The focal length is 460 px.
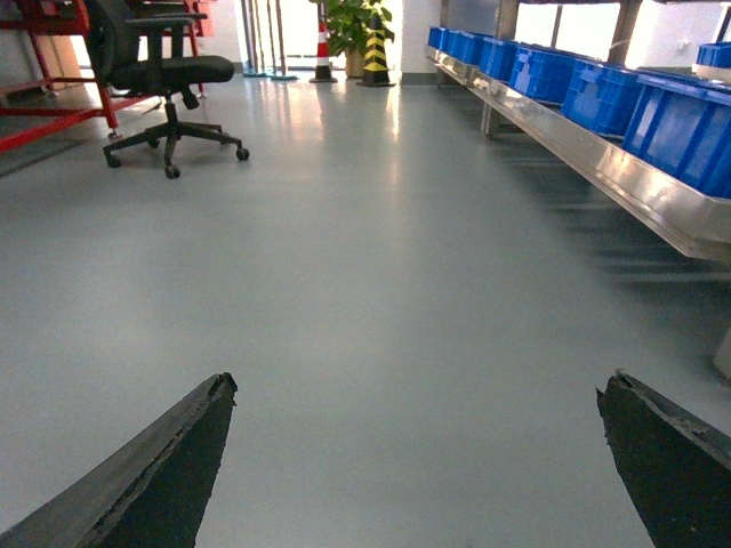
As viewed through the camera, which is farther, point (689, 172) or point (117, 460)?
point (689, 172)

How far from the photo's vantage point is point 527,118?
1.568 meters

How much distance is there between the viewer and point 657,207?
88.9 cm

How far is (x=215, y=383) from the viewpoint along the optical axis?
95 millimetres

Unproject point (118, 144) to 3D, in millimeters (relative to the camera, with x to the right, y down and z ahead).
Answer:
(-1180, -649, 2117)

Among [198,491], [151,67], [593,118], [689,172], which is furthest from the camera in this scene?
[151,67]

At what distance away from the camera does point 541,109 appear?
1.450 meters

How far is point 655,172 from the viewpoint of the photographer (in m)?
0.901

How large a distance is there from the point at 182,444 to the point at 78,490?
0.016 meters

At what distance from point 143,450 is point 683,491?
0.091m

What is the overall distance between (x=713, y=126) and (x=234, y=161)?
1926mm

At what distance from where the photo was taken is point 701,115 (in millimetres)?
822

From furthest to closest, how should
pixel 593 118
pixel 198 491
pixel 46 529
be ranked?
pixel 593 118, pixel 198 491, pixel 46 529

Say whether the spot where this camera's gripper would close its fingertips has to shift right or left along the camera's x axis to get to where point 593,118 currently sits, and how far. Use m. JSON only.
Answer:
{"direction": "right", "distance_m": 0.596}

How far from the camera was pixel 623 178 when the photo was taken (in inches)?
39.50

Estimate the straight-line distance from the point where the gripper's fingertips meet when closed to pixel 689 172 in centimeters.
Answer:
98.2

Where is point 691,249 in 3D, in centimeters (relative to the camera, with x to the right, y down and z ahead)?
(58.2, -6.3, 82.9)

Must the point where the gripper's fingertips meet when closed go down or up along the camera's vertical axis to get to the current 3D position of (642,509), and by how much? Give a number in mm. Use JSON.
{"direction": "down", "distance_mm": 21}

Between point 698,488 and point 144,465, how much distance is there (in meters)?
0.089

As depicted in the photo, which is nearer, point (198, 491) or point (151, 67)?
point (198, 491)

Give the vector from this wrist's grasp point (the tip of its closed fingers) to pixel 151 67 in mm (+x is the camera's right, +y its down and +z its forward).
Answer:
(-901, -897, 1738)

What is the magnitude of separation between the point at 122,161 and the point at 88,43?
508mm

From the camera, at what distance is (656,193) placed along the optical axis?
89.4cm

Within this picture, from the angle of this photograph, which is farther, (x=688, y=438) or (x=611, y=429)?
(x=611, y=429)

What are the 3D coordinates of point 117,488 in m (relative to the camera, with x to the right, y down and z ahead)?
(-0.038, 0.031, 0.068)

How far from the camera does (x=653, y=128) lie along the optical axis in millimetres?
959

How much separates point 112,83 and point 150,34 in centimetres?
27.4
